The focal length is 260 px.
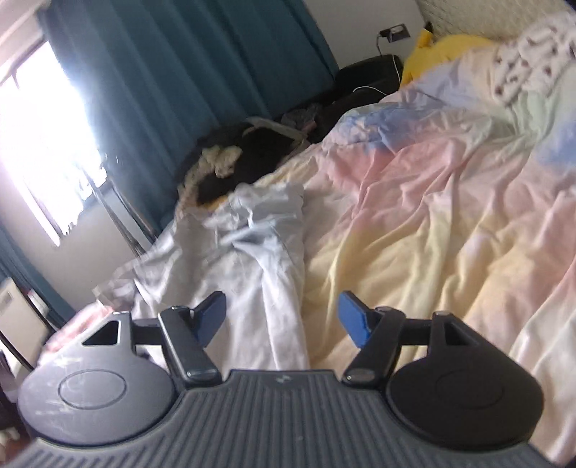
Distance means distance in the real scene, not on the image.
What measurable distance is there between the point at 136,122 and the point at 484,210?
1.662 meters

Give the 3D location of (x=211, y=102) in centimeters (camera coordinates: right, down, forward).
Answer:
(-43.0, -80.1, 148.2)

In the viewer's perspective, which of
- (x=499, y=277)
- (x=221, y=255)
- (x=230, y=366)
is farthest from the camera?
(x=221, y=255)

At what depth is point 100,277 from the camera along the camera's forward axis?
1518mm

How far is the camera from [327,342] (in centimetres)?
23.9

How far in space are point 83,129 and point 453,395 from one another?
1.865m

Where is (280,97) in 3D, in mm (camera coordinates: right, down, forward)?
(0, -886, 1609)

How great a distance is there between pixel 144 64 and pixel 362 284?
1.680 m

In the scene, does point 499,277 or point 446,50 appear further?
point 446,50

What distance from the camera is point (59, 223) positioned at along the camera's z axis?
140.2 centimetres

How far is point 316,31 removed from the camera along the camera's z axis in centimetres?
152.2

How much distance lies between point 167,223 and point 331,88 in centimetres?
142.9

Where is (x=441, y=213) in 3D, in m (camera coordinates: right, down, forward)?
(0.204, -0.024, 0.298)

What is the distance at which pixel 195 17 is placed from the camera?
3.995 feet

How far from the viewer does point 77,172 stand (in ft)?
3.605

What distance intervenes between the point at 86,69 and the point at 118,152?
61.1 cm

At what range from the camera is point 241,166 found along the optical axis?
1.202 metres

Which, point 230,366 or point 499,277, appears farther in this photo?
point 230,366

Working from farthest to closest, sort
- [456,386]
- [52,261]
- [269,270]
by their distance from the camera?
[52,261]
[269,270]
[456,386]

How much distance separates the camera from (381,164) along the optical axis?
466 mm

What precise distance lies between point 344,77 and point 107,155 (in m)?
1.537

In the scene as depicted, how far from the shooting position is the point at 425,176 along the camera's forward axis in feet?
1.240

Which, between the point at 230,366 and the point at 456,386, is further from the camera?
the point at 230,366
